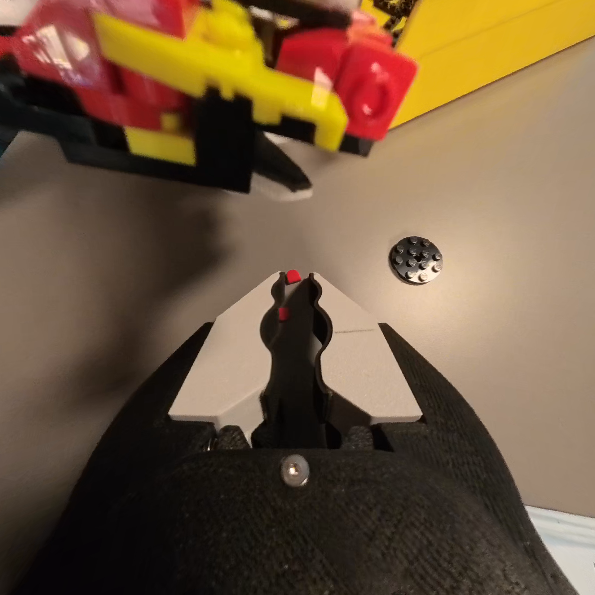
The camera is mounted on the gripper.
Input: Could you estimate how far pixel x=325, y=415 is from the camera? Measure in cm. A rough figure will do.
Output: Approximately 7 cm.
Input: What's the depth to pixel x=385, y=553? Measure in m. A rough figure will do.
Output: Approximately 0.04 m.
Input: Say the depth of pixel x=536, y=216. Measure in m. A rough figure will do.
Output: Approximately 0.17 m.
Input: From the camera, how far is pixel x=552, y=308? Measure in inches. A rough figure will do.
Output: Approximately 6 in.
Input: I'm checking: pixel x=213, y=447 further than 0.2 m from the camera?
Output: No.
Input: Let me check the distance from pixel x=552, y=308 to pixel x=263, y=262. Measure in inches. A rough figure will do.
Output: Approximately 7 in.
